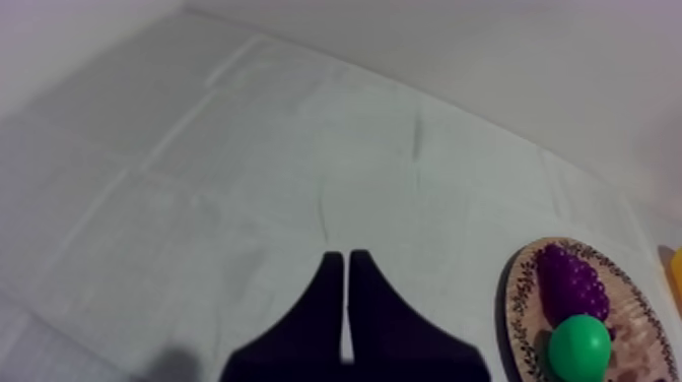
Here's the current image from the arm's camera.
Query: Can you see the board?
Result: Yes.
